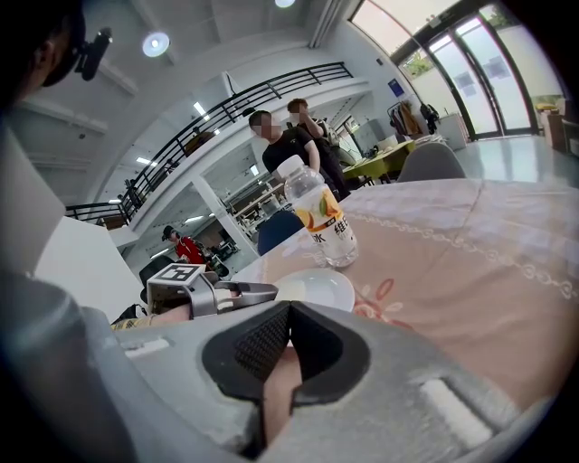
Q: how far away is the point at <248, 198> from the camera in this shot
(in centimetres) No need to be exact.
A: Looks like 318 centimetres.
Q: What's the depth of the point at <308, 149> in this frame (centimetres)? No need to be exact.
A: The point at <308, 149> sits about 95 centimetres away.
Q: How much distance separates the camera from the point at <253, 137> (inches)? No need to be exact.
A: 98 inches.
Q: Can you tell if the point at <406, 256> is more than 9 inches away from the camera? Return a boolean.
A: false
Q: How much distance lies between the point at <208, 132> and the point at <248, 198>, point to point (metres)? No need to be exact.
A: They're about 1.89 metres apart.
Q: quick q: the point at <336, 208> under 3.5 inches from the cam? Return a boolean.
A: false
